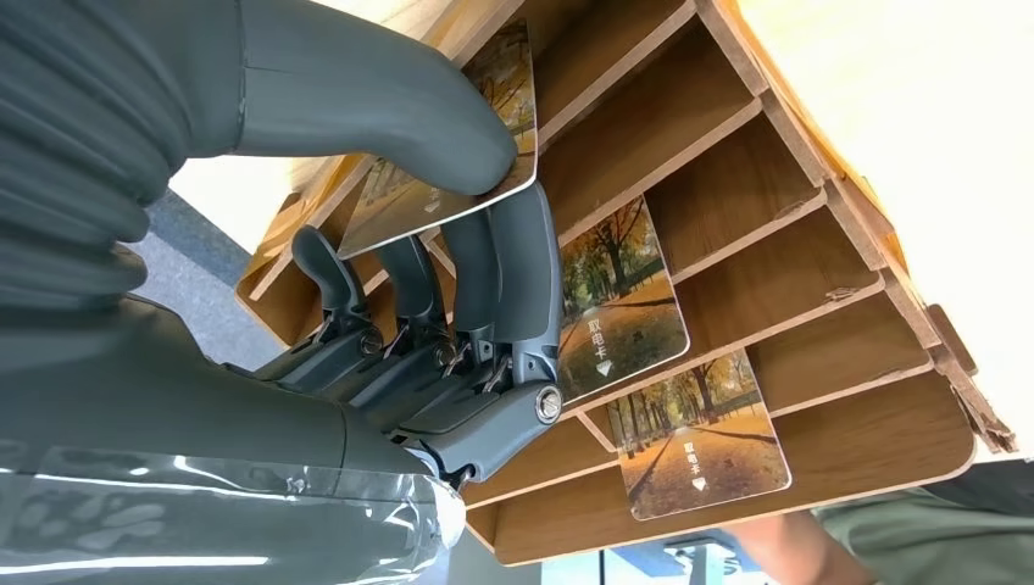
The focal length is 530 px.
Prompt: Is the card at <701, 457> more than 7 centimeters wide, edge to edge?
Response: no

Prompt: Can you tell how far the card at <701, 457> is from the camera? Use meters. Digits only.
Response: 0.170

